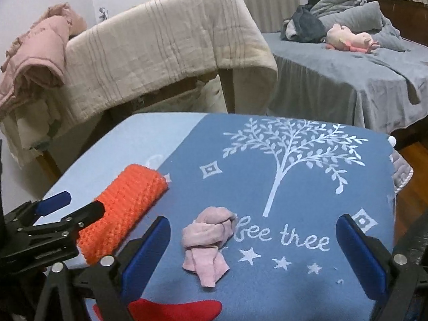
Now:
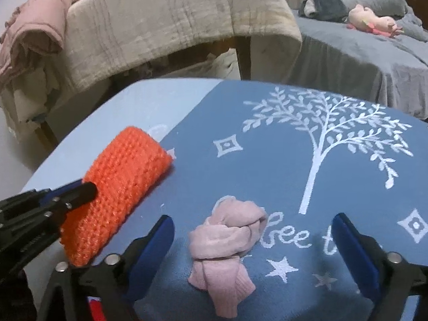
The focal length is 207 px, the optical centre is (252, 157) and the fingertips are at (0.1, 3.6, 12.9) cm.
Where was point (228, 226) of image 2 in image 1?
[208, 223]
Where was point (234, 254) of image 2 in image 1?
[213, 243]
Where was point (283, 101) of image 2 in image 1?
[255, 130]
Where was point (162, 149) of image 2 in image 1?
[159, 175]
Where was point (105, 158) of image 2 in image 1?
[111, 190]
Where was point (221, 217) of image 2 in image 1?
[203, 218]
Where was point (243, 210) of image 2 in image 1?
[218, 211]
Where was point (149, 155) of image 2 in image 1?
[150, 180]
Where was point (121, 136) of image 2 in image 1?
[125, 172]
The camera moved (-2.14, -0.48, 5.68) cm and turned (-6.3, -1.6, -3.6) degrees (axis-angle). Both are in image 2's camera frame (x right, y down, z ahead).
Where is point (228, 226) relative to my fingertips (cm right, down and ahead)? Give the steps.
Same point in image 1: (208, 223)
Lens distortion: small
With the camera's turn undone = (208, 223) rotated by (6.3, 1.6, 3.6) degrees = (212, 196)
Parallax in y = 196 - 226 = -30 px
Pixels from centre = 196 - 157 = 39 px
Depth = (focal length * move down - pixels from centre * move ahead) / parallax = (207 * (-0.48) - 39 * 5.68) / (-30) = (-99.36 - 221.52) / (-30) = -320.88 / (-30) = 10.7 cm
Right of the camera = (x - centre x) * depth / focal length = (228 - 252) * 10.7 / 207 = -1.2 cm
Down from the camera = (y - centre y) * depth / focal length = (226 - 157) * 10.7 / 207 = 3.6 cm
From the fingertips = (right, down, depth) - fingertips = (-1.2, 3.6, 10.7) - (0.1, 3.6, 12.9) = (-1.3, 0.0, -2.2) cm
Between the fingers? yes
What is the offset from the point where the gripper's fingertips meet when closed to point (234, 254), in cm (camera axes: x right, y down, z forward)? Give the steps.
Same point in image 1: (213, 243)
Lens distortion: small
With the camera's turn undone = (213, 243) rotated by (6.3, 1.6, 3.6) degrees = (216, 215)
Parallax in y = 215 - 254 = -39 px
Pixels from centre = 215 - 157 = 58 px
Depth = (focal length * move down - pixels from centre * move ahead) / parallax = (207 * (-0.48) - 58 * 5.68) / (-39) = (-99.36 - 329.44) / (-39) = -428.8 / (-39) = 11.0 cm
Right of the camera ~ -1.1 cm
Down from the camera ~ 5.6 cm
From the fingertips = (right, down, depth) - fingertips = (-1.1, 5.6, 11.0) - (0.1, 3.6, 12.9) = (-1.2, 2.0, -1.9) cm
Between the fingers? maybe
